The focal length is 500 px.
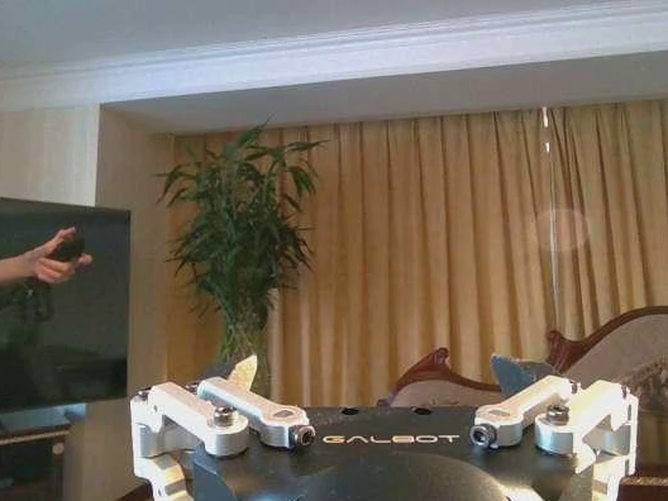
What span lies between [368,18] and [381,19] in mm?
65

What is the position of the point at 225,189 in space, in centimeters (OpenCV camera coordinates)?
(-55.8, -31.8, 259.0)

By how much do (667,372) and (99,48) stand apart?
315.3 cm

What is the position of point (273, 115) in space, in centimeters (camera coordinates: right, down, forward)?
(-36.6, -82.5, 305.3)

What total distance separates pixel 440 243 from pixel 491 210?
377 millimetres

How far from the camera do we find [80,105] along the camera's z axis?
2.794 metres

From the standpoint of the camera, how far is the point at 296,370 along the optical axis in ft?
10.394

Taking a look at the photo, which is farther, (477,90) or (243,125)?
(243,125)

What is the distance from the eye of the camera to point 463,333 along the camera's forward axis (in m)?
3.017

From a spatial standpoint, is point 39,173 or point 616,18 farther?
point 39,173

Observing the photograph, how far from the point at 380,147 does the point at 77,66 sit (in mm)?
1826

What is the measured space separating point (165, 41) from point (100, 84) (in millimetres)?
498

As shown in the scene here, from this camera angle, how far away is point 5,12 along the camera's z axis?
2268 millimetres

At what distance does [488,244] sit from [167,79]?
209.5 centimetres

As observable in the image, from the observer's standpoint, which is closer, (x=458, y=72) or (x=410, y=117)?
(x=458, y=72)

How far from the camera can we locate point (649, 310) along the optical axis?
2367 millimetres

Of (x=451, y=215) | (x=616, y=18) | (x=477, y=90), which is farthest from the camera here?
(x=451, y=215)

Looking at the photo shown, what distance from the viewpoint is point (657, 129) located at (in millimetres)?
2981

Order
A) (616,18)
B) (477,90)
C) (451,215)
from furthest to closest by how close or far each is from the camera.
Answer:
(451,215) > (477,90) > (616,18)

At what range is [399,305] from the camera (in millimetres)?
3109

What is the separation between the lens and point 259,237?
2.576 metres

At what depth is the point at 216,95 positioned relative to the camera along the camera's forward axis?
2.704 metres

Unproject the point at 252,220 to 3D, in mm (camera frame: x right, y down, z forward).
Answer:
(-414, -152, 2554)
